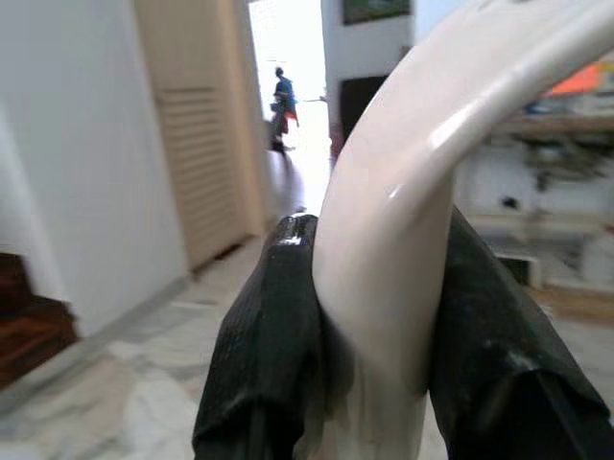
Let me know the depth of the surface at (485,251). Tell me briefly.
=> I'd estimate 72 mm.
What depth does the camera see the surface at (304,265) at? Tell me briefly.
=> 67 mm, roughly.
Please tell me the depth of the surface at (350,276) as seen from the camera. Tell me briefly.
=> 57 mm, roughly.
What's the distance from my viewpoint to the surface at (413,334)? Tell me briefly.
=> 61 mm from the camera.
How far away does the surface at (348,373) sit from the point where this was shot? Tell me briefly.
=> That's 65 mm.
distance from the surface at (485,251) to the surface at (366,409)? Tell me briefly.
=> About 37 mm apart.
